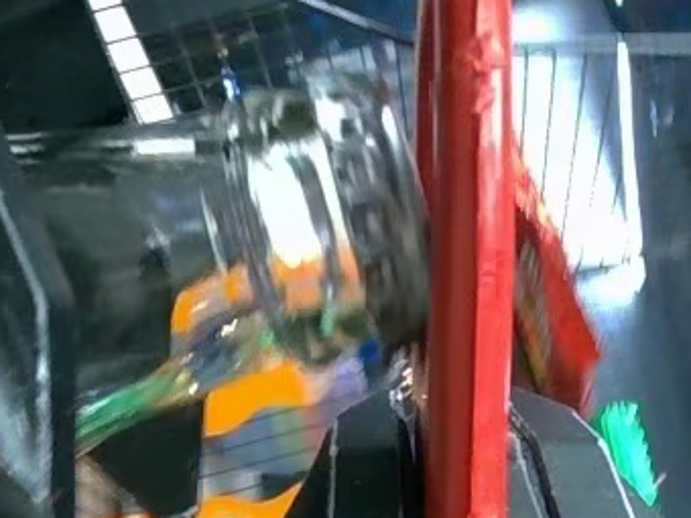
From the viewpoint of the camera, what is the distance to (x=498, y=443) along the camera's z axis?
0.198ft

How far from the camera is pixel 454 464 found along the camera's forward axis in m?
0.060

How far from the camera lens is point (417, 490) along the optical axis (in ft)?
0.233

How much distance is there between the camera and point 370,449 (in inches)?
2.97

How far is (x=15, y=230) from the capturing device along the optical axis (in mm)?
62

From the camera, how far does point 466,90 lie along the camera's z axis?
0.061m

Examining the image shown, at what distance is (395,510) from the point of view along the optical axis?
0.219 ft

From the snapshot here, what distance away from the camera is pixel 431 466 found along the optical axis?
6.2cm
